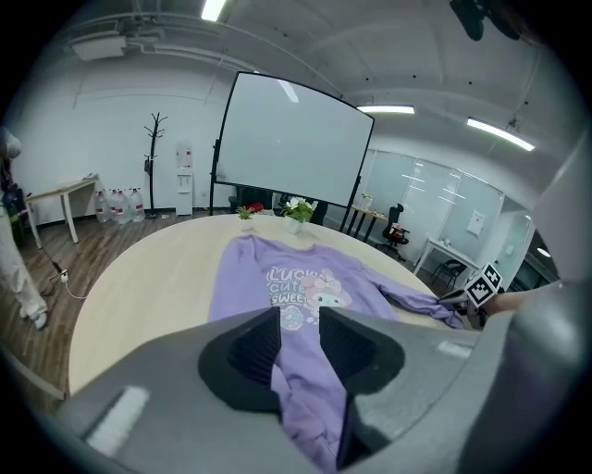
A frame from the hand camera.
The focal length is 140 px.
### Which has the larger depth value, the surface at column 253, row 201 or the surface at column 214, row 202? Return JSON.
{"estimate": "surface at column 214, row 202"}

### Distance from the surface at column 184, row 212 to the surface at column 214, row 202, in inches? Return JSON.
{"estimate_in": 24.4}

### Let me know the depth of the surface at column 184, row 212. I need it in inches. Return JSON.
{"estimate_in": 82.0}

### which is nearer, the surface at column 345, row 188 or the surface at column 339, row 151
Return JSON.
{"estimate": "surface at column 339, row 151"}

